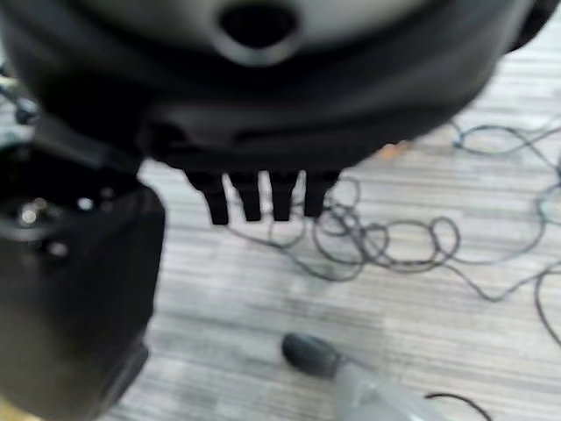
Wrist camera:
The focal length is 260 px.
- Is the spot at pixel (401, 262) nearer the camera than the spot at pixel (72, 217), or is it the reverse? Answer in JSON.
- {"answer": "spot at pixel (72, 217)"}
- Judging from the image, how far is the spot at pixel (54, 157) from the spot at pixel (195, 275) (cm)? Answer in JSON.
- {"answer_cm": 58.0}
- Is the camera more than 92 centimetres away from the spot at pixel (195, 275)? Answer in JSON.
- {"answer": false}
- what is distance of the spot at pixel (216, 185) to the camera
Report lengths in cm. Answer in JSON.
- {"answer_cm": 10.6}
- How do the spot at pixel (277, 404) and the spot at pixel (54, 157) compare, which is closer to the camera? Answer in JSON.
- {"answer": "spot at pixel (54, 157)"}
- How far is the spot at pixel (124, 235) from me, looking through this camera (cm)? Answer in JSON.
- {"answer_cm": 8.2}
